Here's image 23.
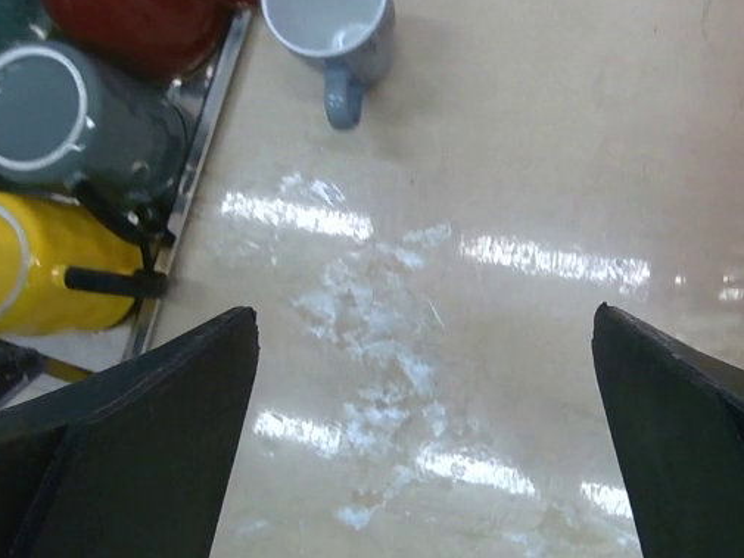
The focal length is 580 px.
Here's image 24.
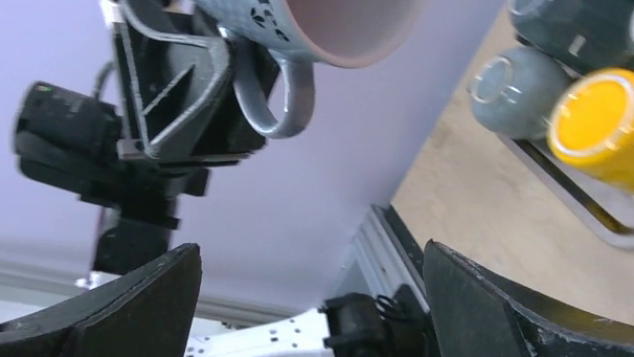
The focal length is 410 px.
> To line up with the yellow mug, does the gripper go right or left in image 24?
Right.
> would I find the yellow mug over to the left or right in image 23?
Left.
